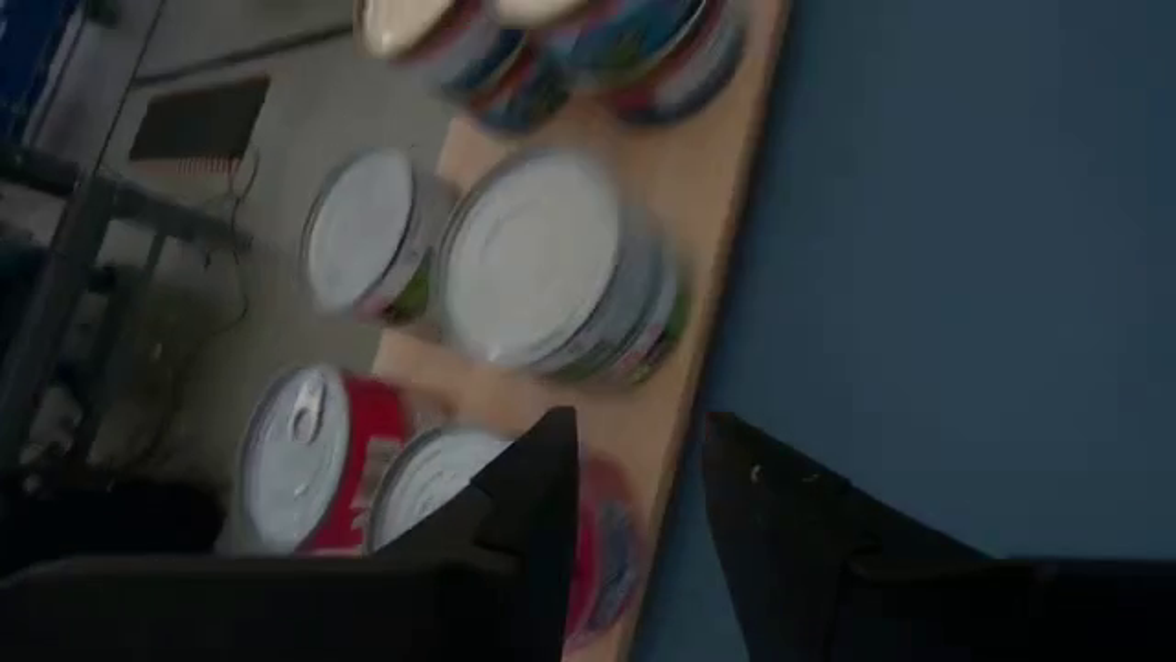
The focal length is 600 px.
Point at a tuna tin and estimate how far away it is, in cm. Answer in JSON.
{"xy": [373, 230], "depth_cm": 26.7}
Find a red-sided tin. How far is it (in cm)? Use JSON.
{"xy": [327, 433], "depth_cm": 24.9}
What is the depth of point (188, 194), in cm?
275.4
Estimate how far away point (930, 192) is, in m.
0.24
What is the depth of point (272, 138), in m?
2.50
